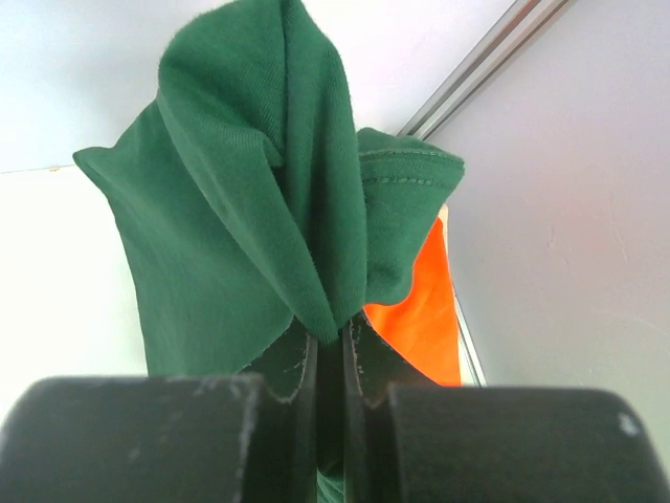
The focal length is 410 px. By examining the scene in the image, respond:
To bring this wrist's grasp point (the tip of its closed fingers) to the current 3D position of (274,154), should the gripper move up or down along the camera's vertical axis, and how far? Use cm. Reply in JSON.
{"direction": "up", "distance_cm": 4.8}

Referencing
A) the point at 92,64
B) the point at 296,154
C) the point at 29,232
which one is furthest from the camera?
the point at 29,232

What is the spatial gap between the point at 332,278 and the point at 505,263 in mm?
429

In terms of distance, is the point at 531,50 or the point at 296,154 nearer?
the point at 296,154

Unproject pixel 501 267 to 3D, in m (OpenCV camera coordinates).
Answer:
(0.209, 0.017, 0.501)

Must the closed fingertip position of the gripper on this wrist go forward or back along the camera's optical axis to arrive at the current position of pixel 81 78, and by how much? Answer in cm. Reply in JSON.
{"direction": "forward", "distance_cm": 18.8}

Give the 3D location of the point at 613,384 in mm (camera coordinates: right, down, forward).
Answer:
(284, 132, 404)

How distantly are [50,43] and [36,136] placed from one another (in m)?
0.13

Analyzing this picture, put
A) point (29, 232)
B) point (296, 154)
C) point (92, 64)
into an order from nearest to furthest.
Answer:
1. point (296, 154)
2. point (92, 64)
3. point (29, 232)

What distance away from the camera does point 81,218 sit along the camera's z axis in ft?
1.48

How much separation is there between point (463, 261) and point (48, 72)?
497 millimetres

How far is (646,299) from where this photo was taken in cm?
36.0

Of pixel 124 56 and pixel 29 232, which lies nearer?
pixel 124 56

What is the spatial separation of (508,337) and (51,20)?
0.55 m

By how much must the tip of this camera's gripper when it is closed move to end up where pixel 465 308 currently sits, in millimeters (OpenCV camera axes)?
(189, 61, 429)

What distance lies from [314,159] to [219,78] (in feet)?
0.13

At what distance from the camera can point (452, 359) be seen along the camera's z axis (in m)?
0.40

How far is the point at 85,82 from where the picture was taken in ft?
1.13

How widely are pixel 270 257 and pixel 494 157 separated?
42.7 centimetres

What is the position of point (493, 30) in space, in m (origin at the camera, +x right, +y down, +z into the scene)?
(0.161, -0.224, 0.404)

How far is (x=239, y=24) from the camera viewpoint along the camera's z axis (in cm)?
12.6

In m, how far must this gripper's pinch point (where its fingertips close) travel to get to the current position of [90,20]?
0.29

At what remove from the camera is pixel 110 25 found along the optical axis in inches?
11.71

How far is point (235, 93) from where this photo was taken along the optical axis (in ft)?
0.42

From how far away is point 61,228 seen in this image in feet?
1.45

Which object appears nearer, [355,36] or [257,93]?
[257,93]

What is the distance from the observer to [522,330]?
1.621 ft
